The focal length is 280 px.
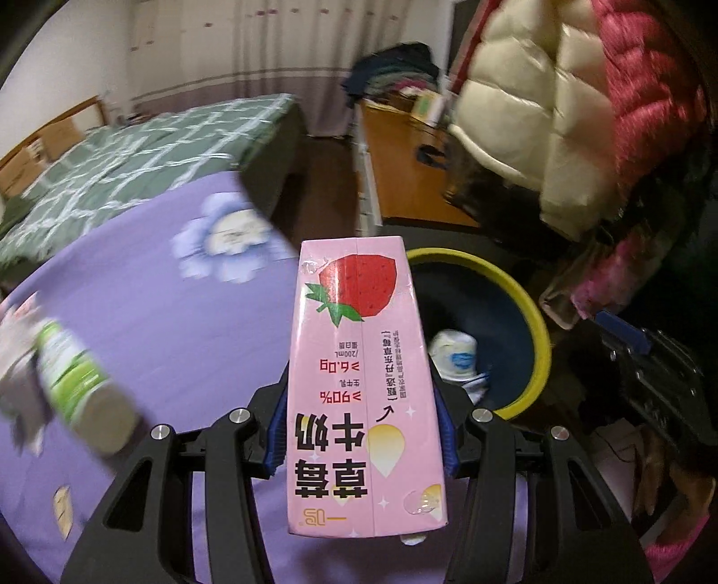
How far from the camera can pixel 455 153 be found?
66.7cm

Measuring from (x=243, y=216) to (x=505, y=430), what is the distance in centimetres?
28.9

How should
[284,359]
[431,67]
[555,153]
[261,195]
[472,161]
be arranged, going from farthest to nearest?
[431,67] → [261,195] → [472,161] → [555,153] → [284,359]

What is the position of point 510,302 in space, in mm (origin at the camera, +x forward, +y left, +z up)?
(337, -211, -9)

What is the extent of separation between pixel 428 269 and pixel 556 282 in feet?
0.723

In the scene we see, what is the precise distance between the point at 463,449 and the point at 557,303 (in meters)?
0.416

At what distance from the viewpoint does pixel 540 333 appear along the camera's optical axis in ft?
0.928

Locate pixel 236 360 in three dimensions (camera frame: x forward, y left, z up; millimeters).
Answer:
(180, 85, -46)

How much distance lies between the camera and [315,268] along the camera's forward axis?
4.43 inches

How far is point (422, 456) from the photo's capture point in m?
0.071

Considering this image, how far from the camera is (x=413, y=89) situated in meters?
1.438

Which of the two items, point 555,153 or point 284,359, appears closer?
point 284,359

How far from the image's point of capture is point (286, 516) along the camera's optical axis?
4.64 inches

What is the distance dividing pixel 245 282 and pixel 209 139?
1068mm

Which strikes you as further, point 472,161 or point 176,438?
point 472,161

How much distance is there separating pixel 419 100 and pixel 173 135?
1.404 metres

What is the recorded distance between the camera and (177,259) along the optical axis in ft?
0.769

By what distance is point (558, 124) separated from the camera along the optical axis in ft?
0.709

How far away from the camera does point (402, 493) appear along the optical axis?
0.064 meters

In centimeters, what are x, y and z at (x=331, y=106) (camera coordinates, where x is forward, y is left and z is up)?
(224.5, 24.1, 186.2)

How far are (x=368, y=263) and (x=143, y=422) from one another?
0.615 feet

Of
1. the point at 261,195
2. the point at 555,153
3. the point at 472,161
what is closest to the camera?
the point at 555,153

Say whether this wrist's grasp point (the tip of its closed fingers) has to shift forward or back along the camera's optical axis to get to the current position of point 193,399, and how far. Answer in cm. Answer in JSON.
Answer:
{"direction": "forward", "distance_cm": 2.6}

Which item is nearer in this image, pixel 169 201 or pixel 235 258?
pixel 235 258

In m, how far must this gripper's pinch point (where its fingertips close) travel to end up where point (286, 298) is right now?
0.111

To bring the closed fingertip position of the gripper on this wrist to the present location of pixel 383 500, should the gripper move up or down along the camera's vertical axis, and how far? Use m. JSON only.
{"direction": "down", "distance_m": 0.024}

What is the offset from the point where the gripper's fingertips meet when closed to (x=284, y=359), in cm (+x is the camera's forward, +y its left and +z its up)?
(5.5, 5.0, -0.9)
